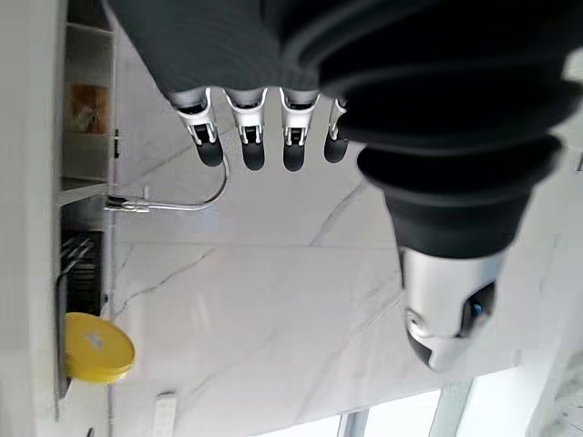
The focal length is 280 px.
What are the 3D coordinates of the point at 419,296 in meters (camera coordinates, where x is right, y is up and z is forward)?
(0.047, -0.023, 0.106)

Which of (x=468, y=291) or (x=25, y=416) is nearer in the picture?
(x=468, y=291)

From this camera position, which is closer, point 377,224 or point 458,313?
point 458,313

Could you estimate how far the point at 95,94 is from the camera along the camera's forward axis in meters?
0.642

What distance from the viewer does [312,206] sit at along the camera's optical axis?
1.015 meters

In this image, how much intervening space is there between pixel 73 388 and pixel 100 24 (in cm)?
75.5

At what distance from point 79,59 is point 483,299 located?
85.0cm

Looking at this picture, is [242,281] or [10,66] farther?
[242,281]

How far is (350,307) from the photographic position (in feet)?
3.865

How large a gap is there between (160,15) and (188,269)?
2.993 ft

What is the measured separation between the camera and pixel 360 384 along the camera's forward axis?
1290mm

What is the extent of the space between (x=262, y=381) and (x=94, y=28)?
3.821ft

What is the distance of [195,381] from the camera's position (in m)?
0.994

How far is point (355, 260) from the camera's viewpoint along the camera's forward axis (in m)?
1.139

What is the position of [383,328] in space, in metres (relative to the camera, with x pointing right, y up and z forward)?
(0.401, -0.416, 1.268)

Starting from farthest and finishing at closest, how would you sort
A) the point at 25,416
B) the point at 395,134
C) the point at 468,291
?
the point at 25,416, the point at 468,291, the point at 395,134

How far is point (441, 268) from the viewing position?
91 millimetres

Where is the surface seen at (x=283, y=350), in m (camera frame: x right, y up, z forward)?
(-0.039, -0.444, 1.098)

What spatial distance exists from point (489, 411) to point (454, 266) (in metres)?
2.342

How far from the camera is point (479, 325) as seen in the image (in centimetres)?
11.1

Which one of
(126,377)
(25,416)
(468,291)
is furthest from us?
(126,377)

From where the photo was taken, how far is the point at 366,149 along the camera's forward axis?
0.261 ft

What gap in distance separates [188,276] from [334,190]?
23.09 inches
